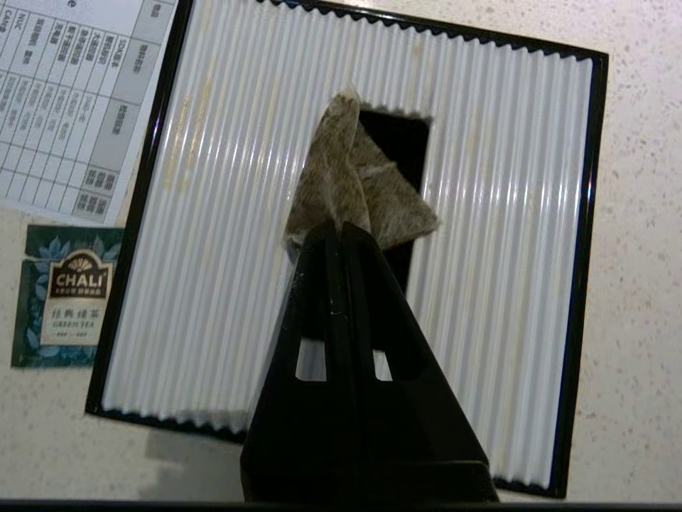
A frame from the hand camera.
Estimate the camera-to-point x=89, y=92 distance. 0.288m
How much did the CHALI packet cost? I can't tell what it cost, since the photo shows no price for it.
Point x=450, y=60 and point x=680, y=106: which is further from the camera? point x=680, y=106
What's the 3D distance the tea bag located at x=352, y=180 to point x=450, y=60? 0.054m
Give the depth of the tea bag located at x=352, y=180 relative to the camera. 0.131m
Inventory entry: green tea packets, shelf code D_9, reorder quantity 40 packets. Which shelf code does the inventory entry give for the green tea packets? D_9
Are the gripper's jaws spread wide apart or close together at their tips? The tips of the jaws are close together.
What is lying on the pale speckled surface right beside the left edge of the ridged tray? A green CHALI packet is lying next to the tray, below a printed sheet of paper.
